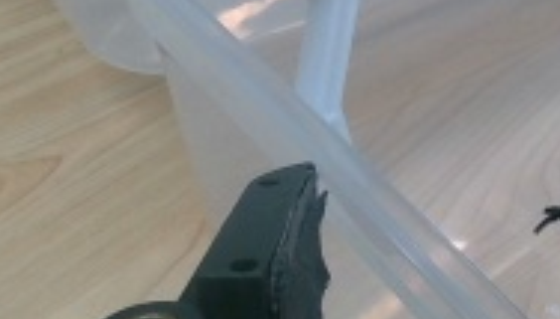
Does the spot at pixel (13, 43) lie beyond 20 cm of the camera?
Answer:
Yep.
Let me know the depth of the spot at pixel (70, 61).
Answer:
30.3 cm.
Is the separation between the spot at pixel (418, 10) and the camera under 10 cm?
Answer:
Nope.
